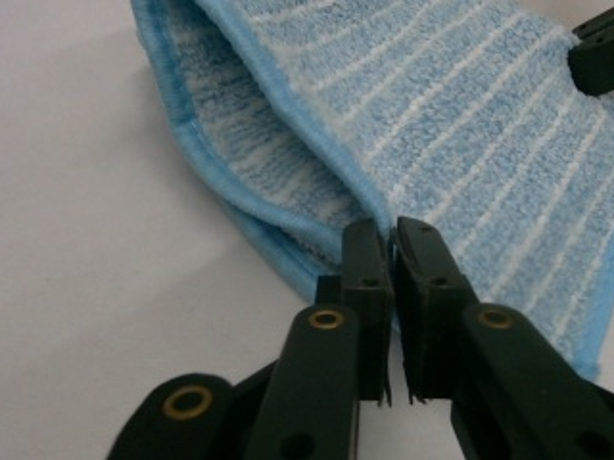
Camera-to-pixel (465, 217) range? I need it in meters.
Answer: 0.128
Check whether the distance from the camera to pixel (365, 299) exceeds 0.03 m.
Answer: yes
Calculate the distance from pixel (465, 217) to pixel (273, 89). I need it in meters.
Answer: 0.071
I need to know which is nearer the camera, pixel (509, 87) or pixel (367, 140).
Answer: pixel (367, 140)
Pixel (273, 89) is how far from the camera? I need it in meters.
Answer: 0.102
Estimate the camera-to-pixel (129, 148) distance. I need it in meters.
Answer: 0.134
